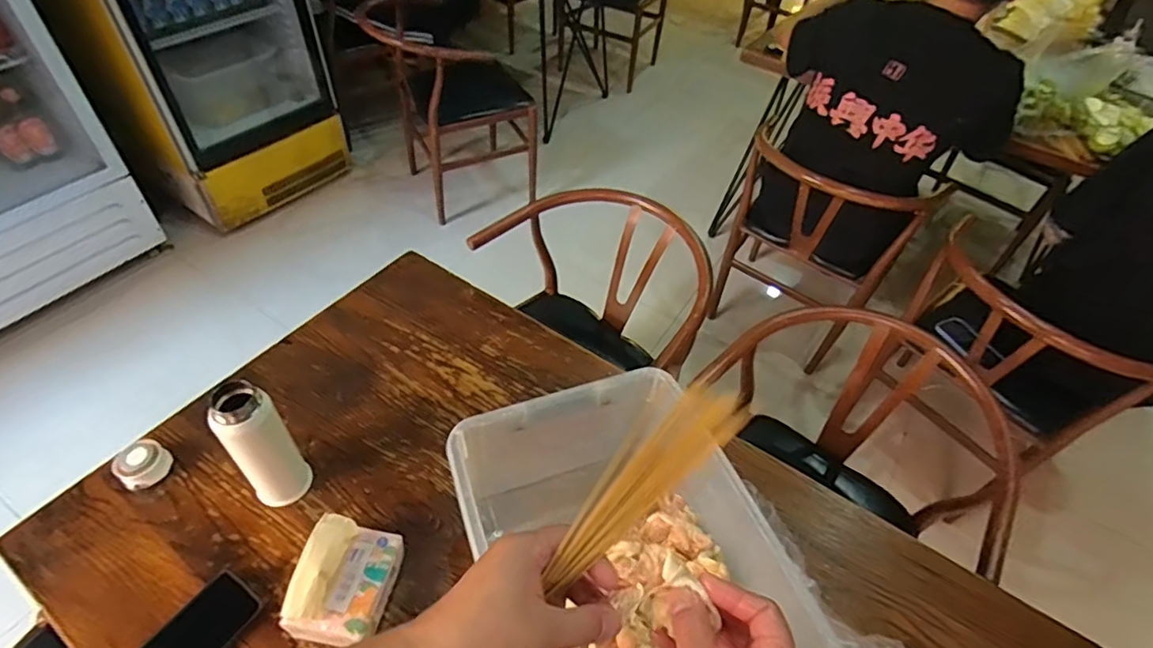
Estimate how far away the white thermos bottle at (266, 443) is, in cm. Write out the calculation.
Endpoints: (220, 385), (299, 499)
Physical size ≈ 16.9 cm
Size in the image = sqrt((299 - 220)^2 + (499 - 385)^2) = 139 px
Focal length ≈ 590 px
Depth = focal length * physical size / size in the image = 590 * 16.9 / 139 = 71.7 cm
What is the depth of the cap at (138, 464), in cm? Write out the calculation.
Endpoints: (119, 481), (167, 449)
Physical size ≈ 7.4 cm
Size in the image = sqrt((167 - 119)^2 + (481 - 449)^2) = 58 px
Depth = focal length * physical size / size in the image = 590 * 7.4 / 58 = 75.3 cm
